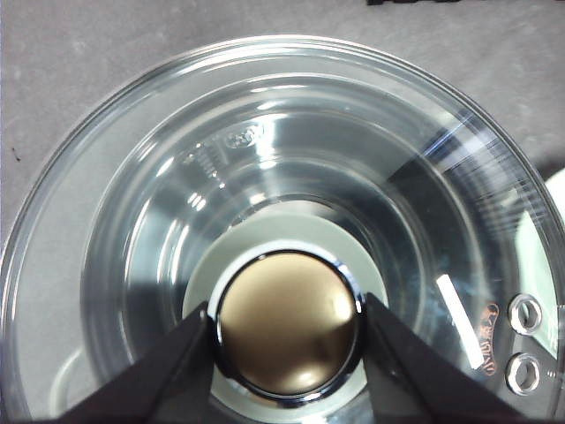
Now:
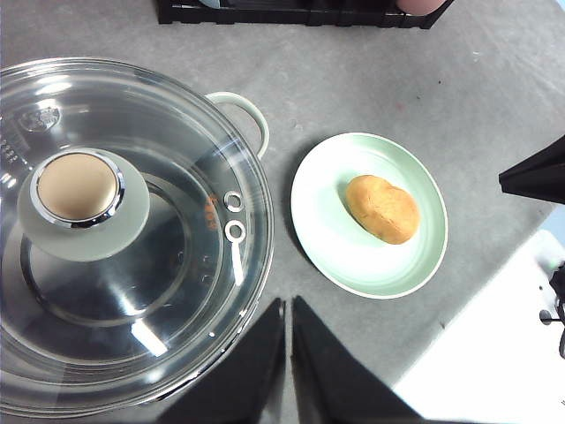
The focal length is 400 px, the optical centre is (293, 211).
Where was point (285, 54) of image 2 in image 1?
[523, 39]
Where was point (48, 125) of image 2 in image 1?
[251, 141]
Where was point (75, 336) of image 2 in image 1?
hidden
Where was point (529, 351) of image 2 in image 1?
out of view
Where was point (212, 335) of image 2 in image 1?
out of view
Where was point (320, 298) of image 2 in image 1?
hidden
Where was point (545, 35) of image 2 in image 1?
out of view
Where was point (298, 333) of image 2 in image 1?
on the gripper
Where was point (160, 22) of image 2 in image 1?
[369, 3]
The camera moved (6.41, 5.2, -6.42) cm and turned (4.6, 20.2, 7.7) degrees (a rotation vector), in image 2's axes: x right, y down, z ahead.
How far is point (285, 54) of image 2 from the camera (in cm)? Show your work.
Same point in image 1: (523, 39)
Lens distortion: small
With the camera's turn undone = (523, 39) rotated by (-4.6, -20.2, -7.7) degrees = (339, 76)
Disparity in x = 339 - 285 = 54 px
Pixels from centre = 339 - 293 = 46 px
Depth = (focal length · move right - pixels from centre · move ahead) / disparity = (400 · 6.41 - 46 · (-6.42)) / 54 = (2564 - (-295.32)) / 54 = 2859.32 / 54 = 53.0 cm
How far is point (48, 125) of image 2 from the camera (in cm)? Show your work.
Same point in image 1: (251, 141)
Lens distortion: small
With the camera's turn undone = (251, 141) rotated by (-4.6, -20.2, -7.7) degrees = (90, 185)
Disparity in y = 185 - 125 = 60 px
Pixels from centre = 185 - 211 = -26 px
Depth = (focal length · move down - pixels from centre · move ahead) / disparity = (400 · 5.2 - (-26) · (-6.42)) / 60 = (2080 - 166.92) / 60 = 1913.08 / 60 = 31.9 cm
